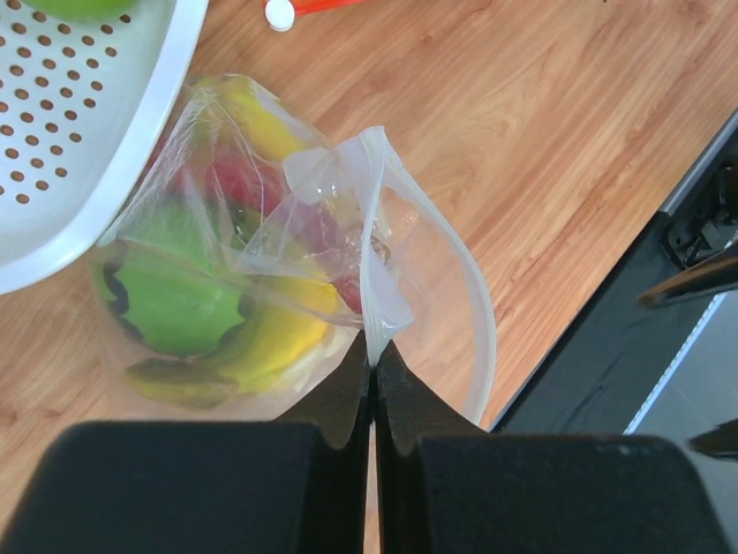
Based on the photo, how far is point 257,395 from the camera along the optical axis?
26.9 centimetres

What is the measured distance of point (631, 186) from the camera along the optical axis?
415 millimetres

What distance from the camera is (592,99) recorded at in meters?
0.389

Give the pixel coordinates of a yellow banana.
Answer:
(273,335)

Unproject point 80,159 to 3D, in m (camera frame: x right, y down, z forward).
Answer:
(-0.169, -0.069, 0.254)

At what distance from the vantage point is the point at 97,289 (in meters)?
0.261

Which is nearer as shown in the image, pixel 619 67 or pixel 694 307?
pixel 619 67

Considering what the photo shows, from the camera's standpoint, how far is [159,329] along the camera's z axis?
0.843 feet

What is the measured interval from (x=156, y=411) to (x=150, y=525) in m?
0.284

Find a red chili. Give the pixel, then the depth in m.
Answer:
(236, 186), 0.277 m

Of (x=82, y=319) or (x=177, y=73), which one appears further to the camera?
(x=82, y=319)

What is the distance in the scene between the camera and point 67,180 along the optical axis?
0.828 feet

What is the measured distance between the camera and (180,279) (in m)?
0.253

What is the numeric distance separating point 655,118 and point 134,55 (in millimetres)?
435

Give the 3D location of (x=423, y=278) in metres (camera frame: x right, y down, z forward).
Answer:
(0.036, -0.001, 0.345)

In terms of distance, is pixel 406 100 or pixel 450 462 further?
pixel 406 100

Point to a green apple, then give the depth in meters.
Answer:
[171,305], 0.252 meters

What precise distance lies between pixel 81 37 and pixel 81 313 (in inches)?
6.16

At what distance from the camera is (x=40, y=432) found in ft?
0.862

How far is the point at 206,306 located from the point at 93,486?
0.234 meters
